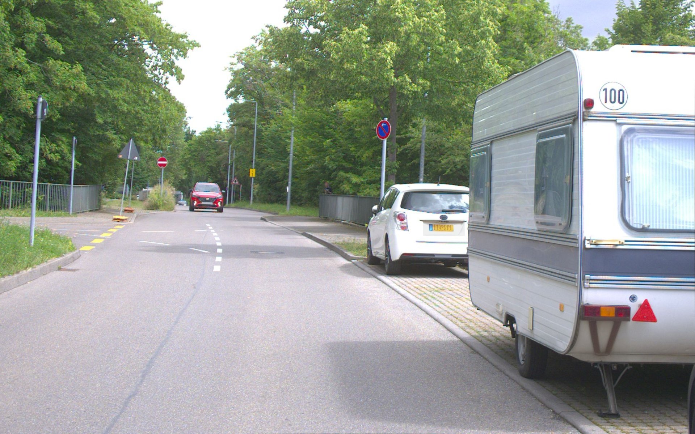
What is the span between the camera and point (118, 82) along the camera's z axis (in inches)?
1941

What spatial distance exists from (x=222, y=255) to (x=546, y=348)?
59.5 feet

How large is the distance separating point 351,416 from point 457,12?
2007cm

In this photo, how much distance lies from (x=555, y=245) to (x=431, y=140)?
27433 mm

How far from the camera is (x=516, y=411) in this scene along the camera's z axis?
8.84m

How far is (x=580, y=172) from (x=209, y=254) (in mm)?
19569

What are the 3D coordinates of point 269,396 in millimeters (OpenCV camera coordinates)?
(-567, 1375, 9329)

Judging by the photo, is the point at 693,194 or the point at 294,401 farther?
the point at 294,401

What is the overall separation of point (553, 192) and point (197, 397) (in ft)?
9.94

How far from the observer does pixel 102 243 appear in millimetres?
30482

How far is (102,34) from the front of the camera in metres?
48.7

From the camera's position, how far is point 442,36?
27022 millimetres

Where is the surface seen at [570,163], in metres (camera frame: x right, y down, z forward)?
(1.56, -0.34, 8.58)

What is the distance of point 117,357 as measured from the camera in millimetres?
11324

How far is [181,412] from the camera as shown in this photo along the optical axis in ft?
28.3

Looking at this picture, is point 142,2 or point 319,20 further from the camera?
point 142,2

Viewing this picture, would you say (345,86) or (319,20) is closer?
(319,20)

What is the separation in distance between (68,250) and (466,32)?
1041 centimetres

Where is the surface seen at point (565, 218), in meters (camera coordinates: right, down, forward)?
(1.54, 0.04, 8.65)

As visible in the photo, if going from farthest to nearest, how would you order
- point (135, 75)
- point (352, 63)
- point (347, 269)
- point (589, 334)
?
point (135, 75), point (352, 63), point (347, 269), point (589, 334)

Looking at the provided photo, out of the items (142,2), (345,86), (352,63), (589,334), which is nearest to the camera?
(589,334)

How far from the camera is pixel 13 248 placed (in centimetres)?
1818

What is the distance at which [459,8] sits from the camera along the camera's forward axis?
2762cm
